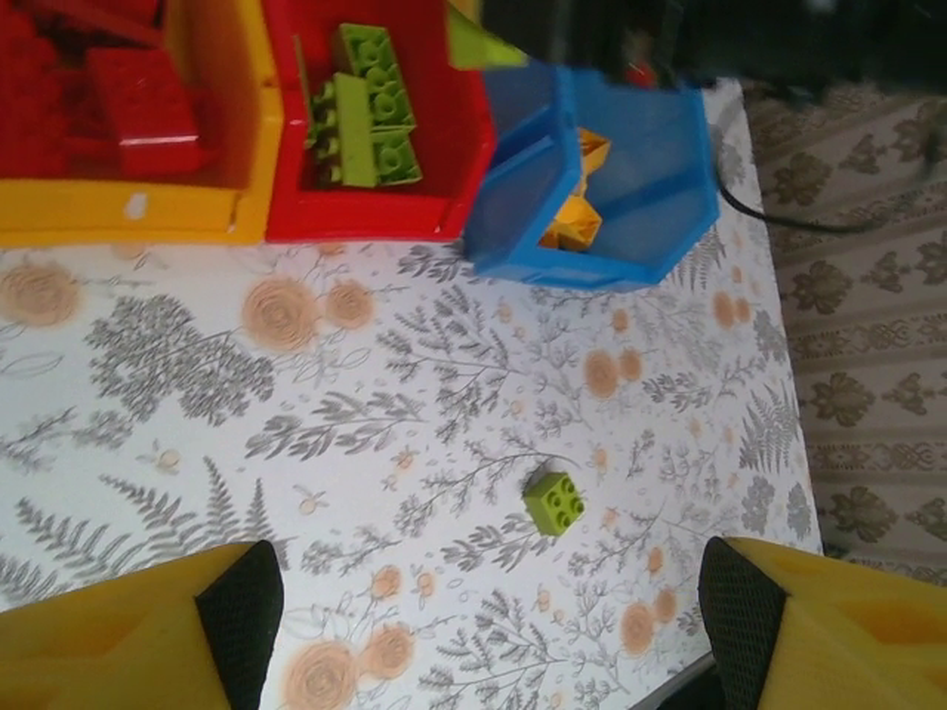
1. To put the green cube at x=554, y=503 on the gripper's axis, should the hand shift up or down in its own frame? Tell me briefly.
It's down.
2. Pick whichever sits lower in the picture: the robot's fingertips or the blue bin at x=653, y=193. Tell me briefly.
The robot's fingertips are lower in the picture.
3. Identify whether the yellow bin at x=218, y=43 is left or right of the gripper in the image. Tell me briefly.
Left, no doubt.
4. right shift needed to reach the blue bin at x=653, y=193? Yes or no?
yes
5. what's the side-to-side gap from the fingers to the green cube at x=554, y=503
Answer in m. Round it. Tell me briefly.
0.05 m to the right, approximately.
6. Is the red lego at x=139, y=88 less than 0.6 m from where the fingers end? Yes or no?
yes
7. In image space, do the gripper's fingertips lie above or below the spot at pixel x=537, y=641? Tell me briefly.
In the photo, the gripper's fingertips are above the spot at pixel x=537, y=641.
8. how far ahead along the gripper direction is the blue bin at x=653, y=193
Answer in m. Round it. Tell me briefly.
0.37 m in the pointing direction.
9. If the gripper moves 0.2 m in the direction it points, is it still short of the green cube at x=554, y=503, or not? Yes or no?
yes
